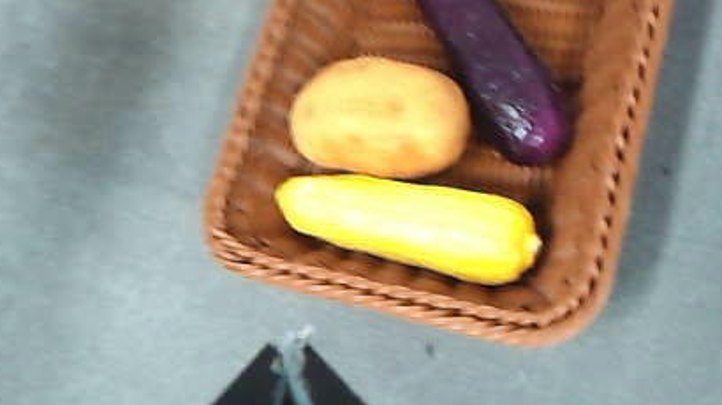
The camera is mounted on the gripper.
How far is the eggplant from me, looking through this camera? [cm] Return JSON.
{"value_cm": 37.8}
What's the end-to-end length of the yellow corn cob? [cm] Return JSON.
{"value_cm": 12.9}
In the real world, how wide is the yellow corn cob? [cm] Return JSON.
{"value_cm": 3.7}
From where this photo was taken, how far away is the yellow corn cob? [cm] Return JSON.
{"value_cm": 36.3}
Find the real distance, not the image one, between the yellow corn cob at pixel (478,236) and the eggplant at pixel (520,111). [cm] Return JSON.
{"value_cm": 6.5}
